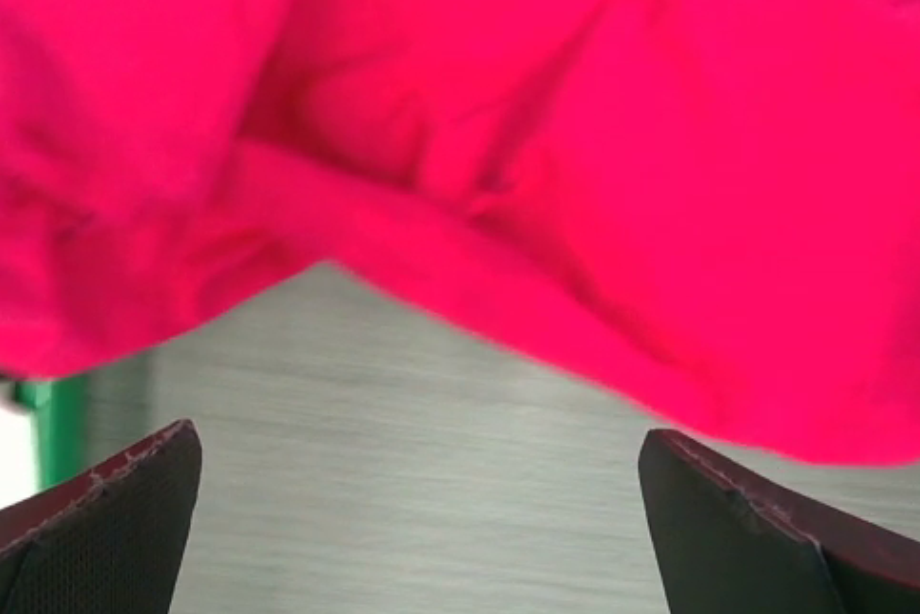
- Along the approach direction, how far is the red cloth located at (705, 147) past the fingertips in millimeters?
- 204 millimetres
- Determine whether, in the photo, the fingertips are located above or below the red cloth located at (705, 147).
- Below
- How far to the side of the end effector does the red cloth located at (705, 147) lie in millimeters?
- Right: 124 millimetres
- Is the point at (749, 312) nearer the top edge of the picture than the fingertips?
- Yes
